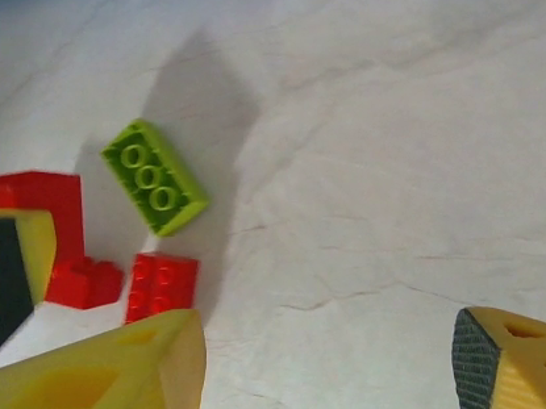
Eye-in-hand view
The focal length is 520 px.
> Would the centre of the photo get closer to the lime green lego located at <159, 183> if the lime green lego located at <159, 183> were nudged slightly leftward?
No
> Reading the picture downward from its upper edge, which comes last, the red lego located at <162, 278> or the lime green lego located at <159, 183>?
The red lego
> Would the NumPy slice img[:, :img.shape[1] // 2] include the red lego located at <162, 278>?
Yes
